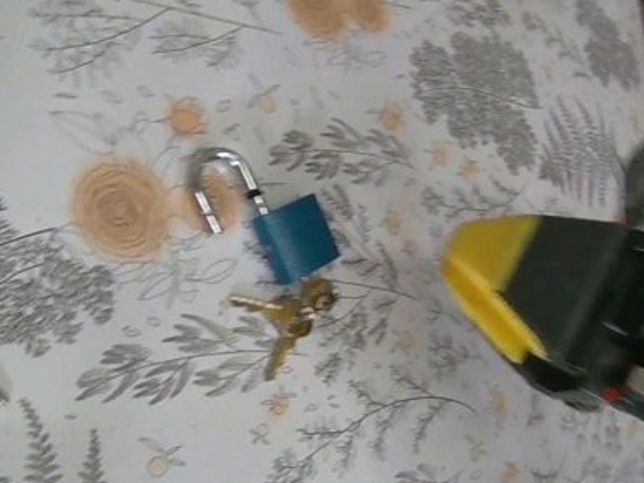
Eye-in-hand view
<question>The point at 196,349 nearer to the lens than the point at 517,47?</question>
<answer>Yes.</answer>
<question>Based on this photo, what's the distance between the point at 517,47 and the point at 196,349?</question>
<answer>14.4 inches.</answer>
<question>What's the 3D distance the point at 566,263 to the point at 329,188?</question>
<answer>5.6 inches.</answer>
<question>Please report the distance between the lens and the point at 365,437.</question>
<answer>12.9 inches.</answer>
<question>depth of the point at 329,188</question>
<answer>13.7 inches.</answer>
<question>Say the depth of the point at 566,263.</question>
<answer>9.6 inches.</answer>
